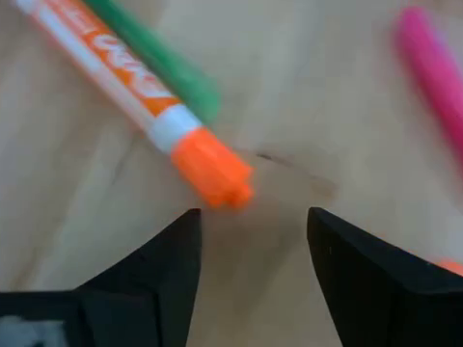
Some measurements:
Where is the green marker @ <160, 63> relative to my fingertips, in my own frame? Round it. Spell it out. four centimetres left / five centimetres up / three centimetres forward
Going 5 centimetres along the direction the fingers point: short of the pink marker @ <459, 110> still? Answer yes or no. no
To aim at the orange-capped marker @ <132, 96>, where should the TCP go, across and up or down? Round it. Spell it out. four centimetres left / four centimetres up
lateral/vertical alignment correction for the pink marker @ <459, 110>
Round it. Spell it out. eight centimetres right / four centimetres up
